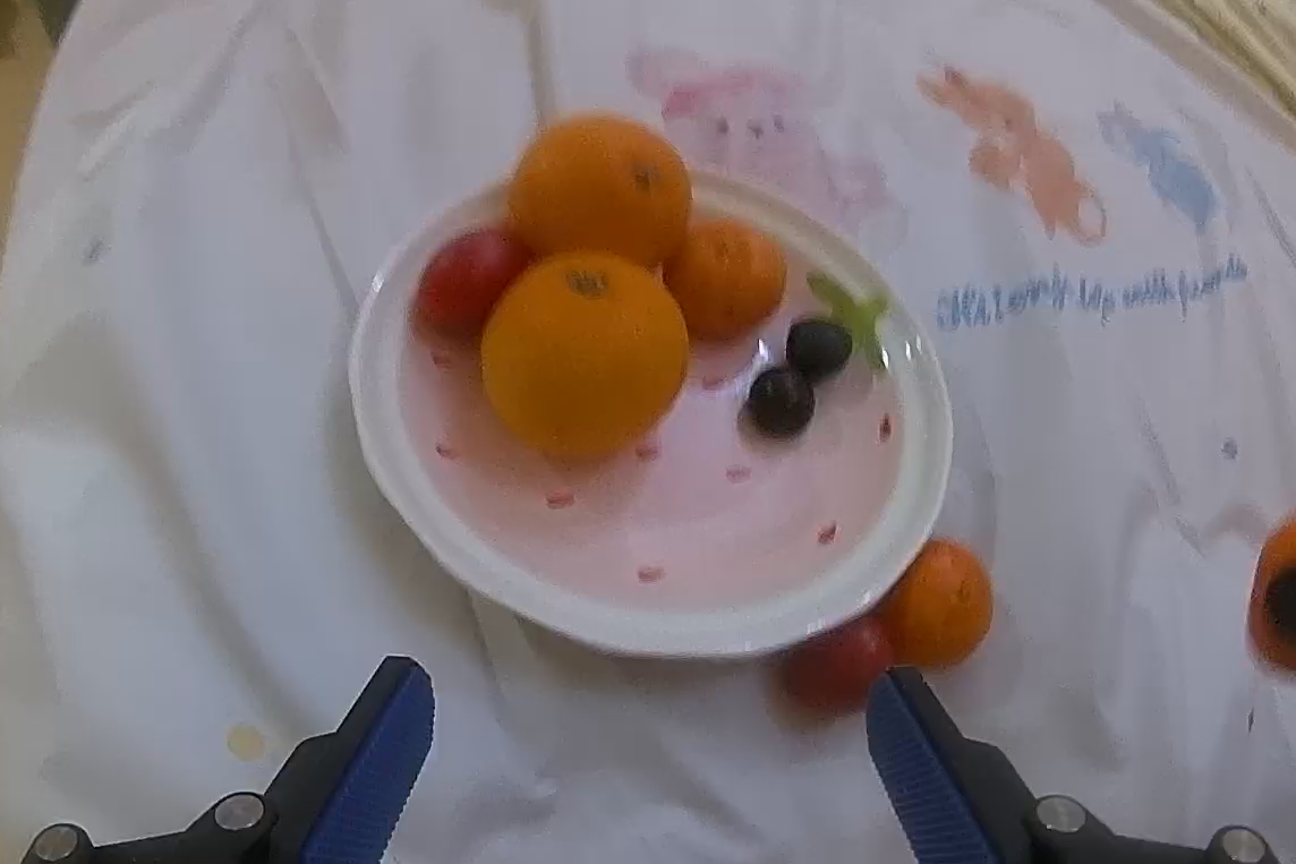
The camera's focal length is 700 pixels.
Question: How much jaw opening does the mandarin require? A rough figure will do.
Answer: 4 centimeters.

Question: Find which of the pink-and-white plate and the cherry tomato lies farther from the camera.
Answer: The pink-and-white plate.

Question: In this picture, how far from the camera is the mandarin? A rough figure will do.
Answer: 23 centimeters.

